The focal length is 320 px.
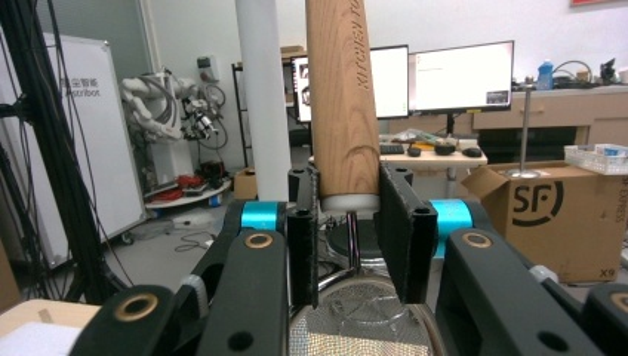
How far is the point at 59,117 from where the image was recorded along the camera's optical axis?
3.796ft

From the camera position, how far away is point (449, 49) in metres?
1.59

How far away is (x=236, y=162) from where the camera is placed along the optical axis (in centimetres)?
328.3

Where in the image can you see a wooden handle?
[341, 97]

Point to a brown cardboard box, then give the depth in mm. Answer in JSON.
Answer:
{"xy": [550, 215], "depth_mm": 1434}

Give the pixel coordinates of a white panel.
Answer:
(92, 149)

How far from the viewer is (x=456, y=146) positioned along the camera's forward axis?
1536 millimetres

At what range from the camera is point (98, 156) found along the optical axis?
195.3cm

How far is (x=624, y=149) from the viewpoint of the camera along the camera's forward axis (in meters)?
1.45

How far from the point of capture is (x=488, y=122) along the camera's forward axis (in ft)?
7.09

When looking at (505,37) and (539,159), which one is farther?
(505,37)

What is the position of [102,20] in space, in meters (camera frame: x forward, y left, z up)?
(2.501, 1.652, 1.231)

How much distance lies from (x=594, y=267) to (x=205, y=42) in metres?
3.26

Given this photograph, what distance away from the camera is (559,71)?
8.148 ft

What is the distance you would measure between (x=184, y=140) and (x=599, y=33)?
3.38 m

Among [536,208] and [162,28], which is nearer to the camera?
[536,208]

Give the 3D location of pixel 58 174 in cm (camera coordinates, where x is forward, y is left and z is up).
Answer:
(117.5, 93.9, 1.1)

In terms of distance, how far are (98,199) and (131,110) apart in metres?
0.78

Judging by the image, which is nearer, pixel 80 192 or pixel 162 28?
pixel 80 192

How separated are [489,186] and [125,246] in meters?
2.22

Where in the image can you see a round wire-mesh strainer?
[359, 328]
